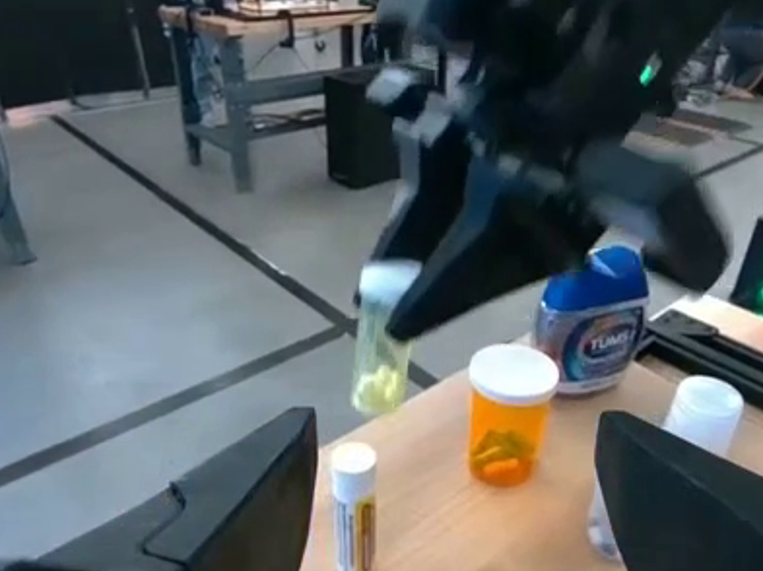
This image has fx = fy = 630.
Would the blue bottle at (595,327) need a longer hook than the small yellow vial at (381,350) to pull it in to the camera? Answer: yes
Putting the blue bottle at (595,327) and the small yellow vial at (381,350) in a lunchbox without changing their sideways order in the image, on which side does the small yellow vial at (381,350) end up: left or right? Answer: left
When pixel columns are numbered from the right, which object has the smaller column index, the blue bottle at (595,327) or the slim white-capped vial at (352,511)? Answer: the blue bottle
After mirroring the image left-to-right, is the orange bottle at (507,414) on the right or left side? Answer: left
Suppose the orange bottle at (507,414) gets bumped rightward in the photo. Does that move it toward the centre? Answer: no
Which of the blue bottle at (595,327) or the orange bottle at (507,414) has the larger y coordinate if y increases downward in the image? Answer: the orange bottle
